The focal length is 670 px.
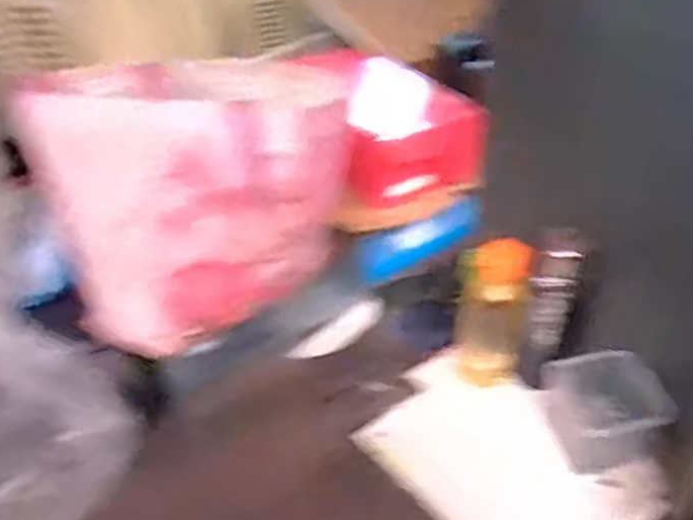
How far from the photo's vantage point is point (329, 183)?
0.859 metres

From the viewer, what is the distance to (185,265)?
78.6 cm

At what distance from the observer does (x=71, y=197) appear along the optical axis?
819 mm

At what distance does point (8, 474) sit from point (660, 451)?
2.419 feet

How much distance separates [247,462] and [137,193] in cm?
33.7

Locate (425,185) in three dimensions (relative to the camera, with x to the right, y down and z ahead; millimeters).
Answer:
(119, -109, 1001)

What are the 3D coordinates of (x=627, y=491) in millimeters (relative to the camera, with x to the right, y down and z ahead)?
(323, 269, 714)

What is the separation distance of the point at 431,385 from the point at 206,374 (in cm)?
27.9

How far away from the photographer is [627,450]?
2.420 ft

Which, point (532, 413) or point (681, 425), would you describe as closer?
point (681, 425)

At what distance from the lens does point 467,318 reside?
2.916ft

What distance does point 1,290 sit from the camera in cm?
89.3

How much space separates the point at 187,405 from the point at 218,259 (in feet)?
0.642

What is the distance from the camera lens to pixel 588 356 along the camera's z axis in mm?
799

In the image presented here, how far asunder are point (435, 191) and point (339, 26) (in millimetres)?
418

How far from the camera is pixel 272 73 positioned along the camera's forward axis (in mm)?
886

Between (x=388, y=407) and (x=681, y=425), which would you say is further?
(x=388, y=407)

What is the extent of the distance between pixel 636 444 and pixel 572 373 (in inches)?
4.65

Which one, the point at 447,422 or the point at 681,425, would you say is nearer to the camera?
the point at 681,425

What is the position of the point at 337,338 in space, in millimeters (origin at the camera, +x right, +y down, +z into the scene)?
(-9, 110, 946)

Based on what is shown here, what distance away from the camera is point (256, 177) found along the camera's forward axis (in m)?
0.780
